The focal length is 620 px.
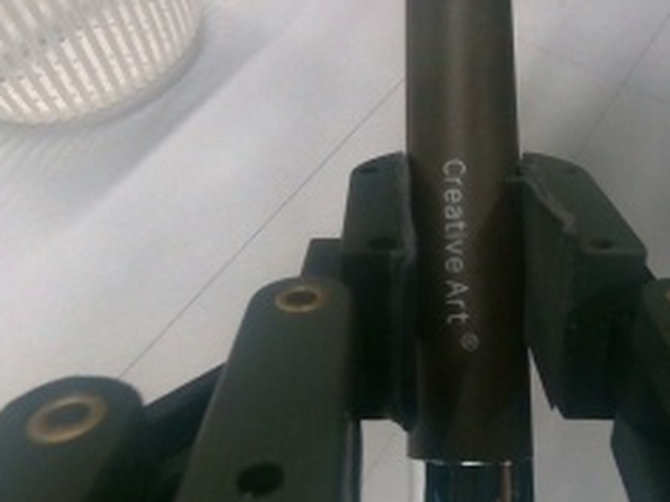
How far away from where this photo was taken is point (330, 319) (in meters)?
0.074

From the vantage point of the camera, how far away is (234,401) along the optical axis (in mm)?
62

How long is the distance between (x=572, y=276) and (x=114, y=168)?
24.5 centimetres

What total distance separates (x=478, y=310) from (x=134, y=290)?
18.6 centimetres

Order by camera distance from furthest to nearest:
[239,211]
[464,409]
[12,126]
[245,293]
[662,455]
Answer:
[12,126] > [239,211] > [245,293] > [464,409] > [662,455]

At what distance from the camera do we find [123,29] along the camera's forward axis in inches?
10.81

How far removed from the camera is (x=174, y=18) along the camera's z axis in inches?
11.74

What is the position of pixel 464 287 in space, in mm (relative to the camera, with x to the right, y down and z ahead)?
(19, 5, 89)

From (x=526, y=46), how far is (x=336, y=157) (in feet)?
0.398

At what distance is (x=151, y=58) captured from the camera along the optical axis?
293 mm

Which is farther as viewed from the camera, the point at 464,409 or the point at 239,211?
the point at 239,211

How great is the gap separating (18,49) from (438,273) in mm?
229

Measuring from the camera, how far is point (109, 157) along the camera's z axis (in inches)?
11.29

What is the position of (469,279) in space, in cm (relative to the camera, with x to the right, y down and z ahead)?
(2.0, 0.4, 8.9)

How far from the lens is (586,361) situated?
0.257ft

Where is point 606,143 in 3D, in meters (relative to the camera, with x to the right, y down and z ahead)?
(0.125, -0.050, 0.271)

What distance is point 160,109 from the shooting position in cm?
30.1

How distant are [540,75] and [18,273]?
0.810 ft

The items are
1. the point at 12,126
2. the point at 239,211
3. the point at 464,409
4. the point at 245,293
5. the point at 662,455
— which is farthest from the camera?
the point at 12,126

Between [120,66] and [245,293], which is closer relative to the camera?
[245,293]

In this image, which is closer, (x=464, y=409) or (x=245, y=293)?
(x=464, y=409)

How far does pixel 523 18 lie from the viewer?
32.2 cm

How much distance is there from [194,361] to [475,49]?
0.167 meters
